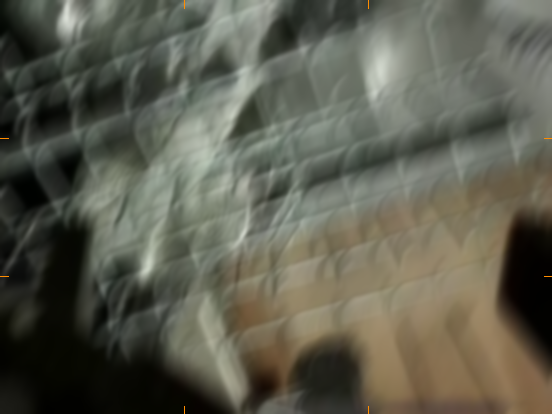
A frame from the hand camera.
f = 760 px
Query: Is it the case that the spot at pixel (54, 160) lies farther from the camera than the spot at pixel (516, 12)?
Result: Yes.
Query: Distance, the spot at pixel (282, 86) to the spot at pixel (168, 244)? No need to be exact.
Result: Approx. 6 inches.
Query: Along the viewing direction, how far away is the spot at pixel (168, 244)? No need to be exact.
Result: Approx. 24 inches.
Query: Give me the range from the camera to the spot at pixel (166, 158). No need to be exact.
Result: Approx. 23 inches.
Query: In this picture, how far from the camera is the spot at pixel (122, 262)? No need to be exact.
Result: Approx. 24 inches.
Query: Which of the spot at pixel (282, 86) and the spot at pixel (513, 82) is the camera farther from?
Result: The spot at pixel (282, 86).
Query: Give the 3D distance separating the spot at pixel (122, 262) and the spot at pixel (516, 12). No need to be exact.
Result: Approx. 14 inches.
